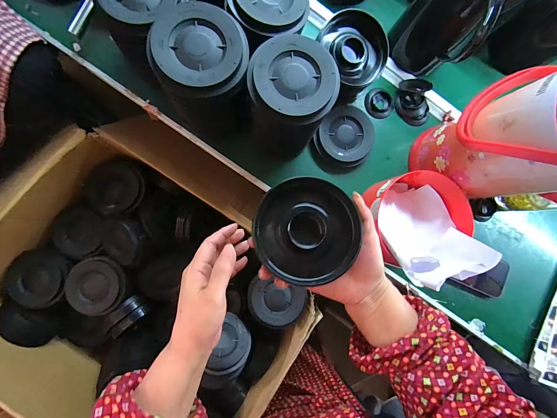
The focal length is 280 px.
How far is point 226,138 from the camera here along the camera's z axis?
0.519m

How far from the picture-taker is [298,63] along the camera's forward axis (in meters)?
0.369

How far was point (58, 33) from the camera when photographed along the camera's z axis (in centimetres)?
49.7

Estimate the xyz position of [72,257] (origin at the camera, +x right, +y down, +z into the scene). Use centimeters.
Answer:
(-46.0, 10.8, 62.1)

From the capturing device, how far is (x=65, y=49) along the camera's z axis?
1.606 ft

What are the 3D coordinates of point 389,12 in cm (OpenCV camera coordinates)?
(23.6, -41.8, 59.3)

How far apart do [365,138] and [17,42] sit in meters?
0.594

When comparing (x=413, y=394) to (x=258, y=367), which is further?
(x=258, y=367)

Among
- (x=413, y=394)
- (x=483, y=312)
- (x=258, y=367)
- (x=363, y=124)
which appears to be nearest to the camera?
(x=413, y=394)

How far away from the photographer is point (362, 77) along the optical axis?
1.640 feet

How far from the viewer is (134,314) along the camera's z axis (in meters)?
0.640

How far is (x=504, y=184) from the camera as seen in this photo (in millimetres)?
460

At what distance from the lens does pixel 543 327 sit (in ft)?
1.957

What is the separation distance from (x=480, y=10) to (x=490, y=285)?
516 mm

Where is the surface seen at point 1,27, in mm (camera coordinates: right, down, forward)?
(-423, -277, 424)

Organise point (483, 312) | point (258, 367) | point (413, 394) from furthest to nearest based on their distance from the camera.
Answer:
point (258, 367), point (483, 312), point (413, 394)

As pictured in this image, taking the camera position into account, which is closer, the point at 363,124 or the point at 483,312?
the point at 363,124

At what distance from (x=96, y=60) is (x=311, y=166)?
0.443m

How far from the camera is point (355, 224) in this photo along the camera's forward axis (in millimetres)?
325

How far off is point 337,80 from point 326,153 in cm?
17.9

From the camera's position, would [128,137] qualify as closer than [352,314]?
No

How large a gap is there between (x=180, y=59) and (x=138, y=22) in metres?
0.104

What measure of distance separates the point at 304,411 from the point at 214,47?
59.4 centimetres
